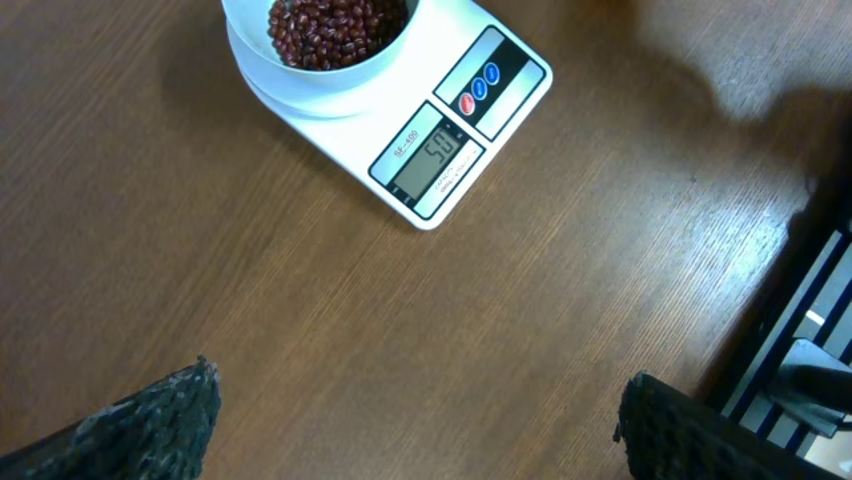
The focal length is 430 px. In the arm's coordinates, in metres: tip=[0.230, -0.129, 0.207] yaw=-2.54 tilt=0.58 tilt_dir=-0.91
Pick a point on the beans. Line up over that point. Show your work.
Beans: pixel (333, 24)
Where the gripper would land: (436, 324)
Error right in the picture ≈ -0.068 m
Error up in the picture ≈ 0.194 m
Picture right, in the arm's axes = (cos(yaw), sin(yaw)) = (cos(-2.54), sin(-2.54)) = (-0.824, -0.566)
Picture up, in the arm's axes = (-sin(yaw), cos(yaw)) = (0.566, -0.824)
Move = error right × picture right + error up × picture up = -0.068 × (-0.824, -0.566) + 0.194 × (0.566, -0.824) = (0.166, -0.121) m
Target = tip + move = (0.230, -0.129) + (0.166, -0.121) = (0.396, -0.250) m
Length of the move = √(0.166² + (-0.121)²) = 0.205 m
Lined up already (within 0.02 m)? 0.205 ≥ 0.02, so no
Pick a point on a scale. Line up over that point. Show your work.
Scale: pixel (458, 127)
Where the gripper would land: (436, 324)
Error right in the picture ≈ 0.014 m
Error up in the picture ≈ 0.139 m
Picture right, in the arm's axes = (cos(yaw), sin(yaw)) = (cos(-2.54), sin(-2.54)) = (-0.824, -0.566)
Picture up, in the arm's axes = (-sin(yaw), cos(yaw)) = (0.566, -0.824)
Move = error right × picture right + error up × picture up = 0.014 × (-0.824, -0.566) + 0.139 × (0.566, -0.824) = (0.067, -0.122) m
Target = tip + move = (0.230, -0.129) + (0.067, -0.122) = (0.297, -0.251) m
Length of the move = √(0.067² + (-0.122)²) = 0.139 m
Lined up already (within 0.02 m)? 0.139 ≥ 0.02, so no
